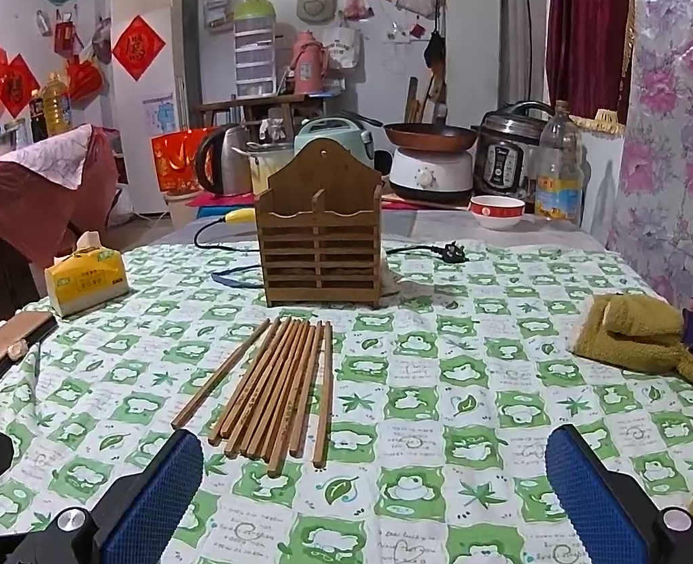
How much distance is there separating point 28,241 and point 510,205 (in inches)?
71.94

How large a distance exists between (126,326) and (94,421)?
0.195 meters

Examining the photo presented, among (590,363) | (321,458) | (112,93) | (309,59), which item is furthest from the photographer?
(112,93)

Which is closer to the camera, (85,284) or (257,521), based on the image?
(257,521)

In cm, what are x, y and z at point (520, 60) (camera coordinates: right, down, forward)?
(99.2, -132.3, 206.5)

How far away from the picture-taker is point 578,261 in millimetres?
620

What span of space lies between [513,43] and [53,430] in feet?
8.588

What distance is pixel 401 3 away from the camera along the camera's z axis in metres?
2.125

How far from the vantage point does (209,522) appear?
8.48 inches

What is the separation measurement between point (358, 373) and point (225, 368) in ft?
0.413

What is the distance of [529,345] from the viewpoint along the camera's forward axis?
40.0 cm

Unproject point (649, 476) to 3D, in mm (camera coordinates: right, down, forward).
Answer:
(214, 135, 215)

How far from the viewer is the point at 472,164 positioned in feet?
3.516

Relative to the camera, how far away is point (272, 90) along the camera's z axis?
2.199 m

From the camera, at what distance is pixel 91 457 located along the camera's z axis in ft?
0.853

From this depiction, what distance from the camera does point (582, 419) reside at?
284mm

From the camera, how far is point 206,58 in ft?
8.042

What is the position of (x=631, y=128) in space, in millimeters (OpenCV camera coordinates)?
(542, -311, 634)

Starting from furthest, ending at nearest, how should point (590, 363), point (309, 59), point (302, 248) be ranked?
point (309, 59)
point (302, 248)
point (590, 363)

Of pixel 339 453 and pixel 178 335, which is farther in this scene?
pixel 178 335

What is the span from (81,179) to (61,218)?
20.7cm

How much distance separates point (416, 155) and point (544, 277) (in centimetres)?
56.1

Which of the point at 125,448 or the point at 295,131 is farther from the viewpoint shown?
the point at 295,131
